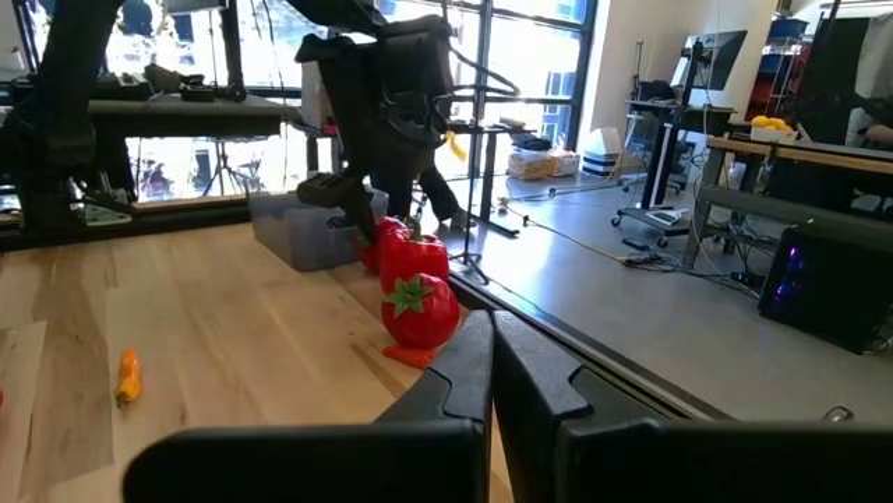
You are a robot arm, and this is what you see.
| the round red tomato seen at <420, 309> width, estimated (inches) | 2.7 |
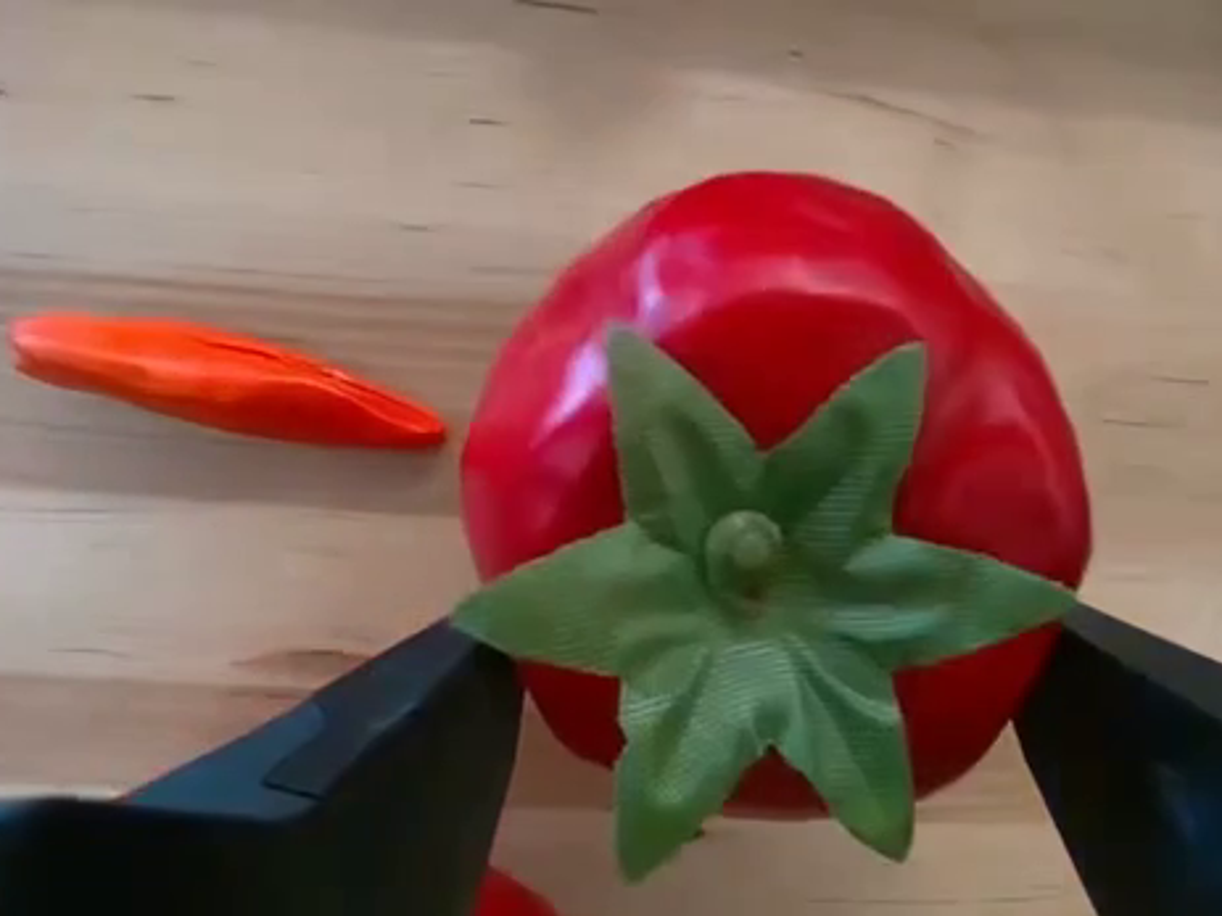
| the pepper seen at <215, 378> width, estimated (inches) | 0.5 |
